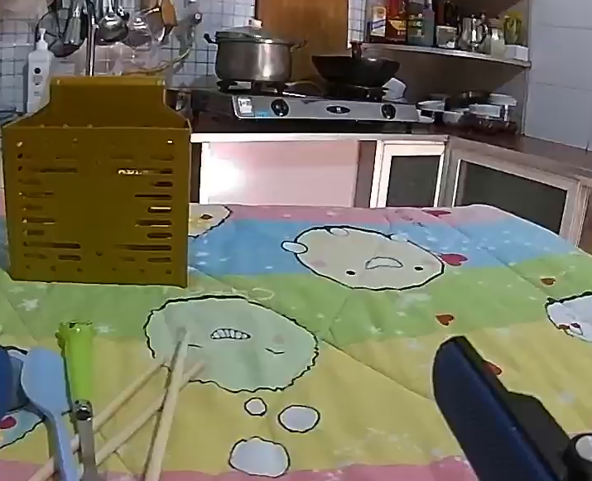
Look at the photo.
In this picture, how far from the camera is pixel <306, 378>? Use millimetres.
~302 millimetres.
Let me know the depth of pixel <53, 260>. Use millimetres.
~384 millimetres.
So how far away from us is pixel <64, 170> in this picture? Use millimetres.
~364 millimetres.
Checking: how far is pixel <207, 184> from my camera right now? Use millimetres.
~1371 millimetres.
